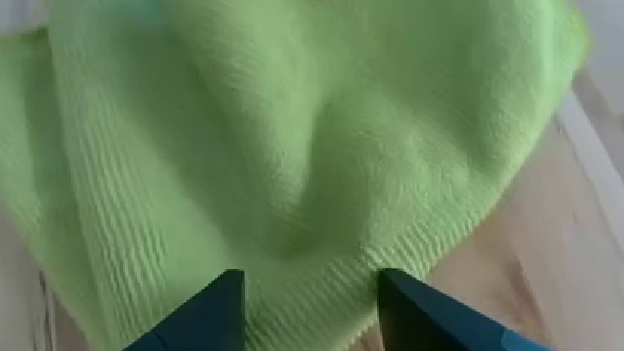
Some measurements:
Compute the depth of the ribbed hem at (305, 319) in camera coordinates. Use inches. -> 4.4
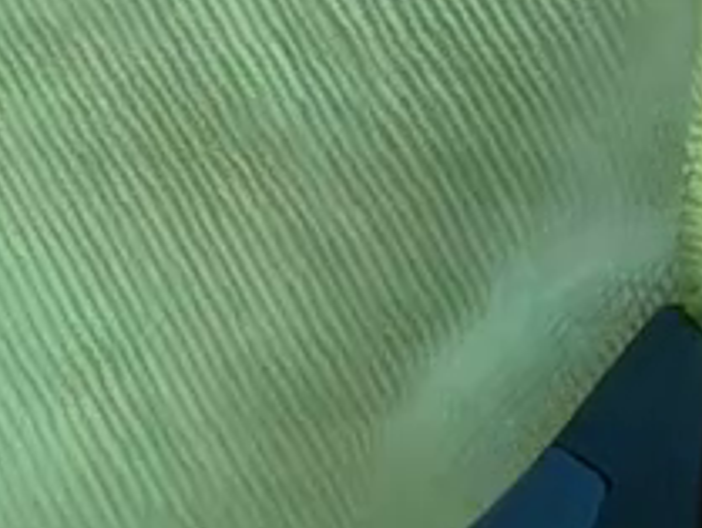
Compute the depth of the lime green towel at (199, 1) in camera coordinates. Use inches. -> 5.7
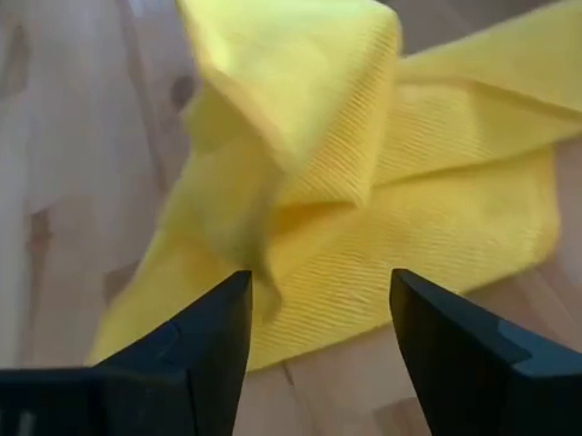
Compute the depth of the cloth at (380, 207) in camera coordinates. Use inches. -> 6.5
